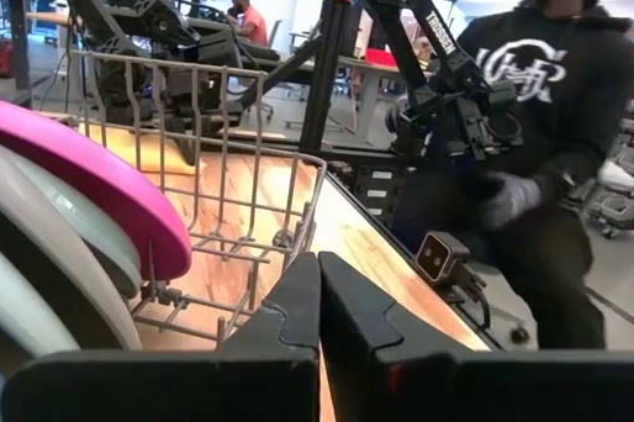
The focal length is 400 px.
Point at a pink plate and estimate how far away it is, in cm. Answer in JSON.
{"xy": [30, 133], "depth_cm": 17.9}
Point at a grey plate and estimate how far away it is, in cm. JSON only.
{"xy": [94, 225], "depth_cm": 19.5}
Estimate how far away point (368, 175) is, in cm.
92.1
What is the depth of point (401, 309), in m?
0.073
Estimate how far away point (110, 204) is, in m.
0.208
